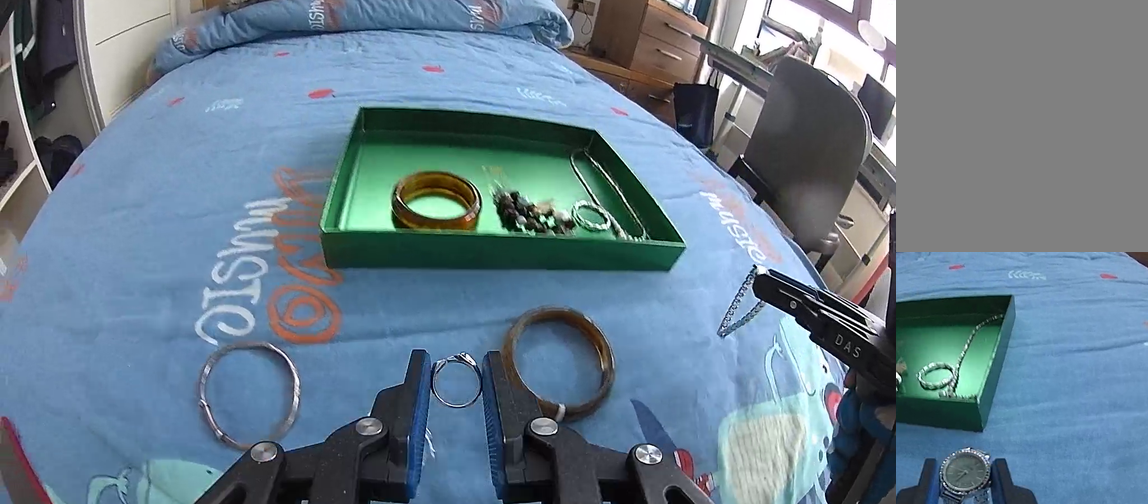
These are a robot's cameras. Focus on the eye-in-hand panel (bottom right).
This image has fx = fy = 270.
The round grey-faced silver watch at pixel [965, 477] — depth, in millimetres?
115 millimetres
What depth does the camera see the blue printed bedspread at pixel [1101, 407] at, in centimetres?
23.4 centimetres
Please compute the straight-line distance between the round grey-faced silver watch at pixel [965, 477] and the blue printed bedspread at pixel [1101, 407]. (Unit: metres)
0.155 metres
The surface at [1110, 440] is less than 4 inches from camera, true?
No
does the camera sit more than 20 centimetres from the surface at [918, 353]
Yes
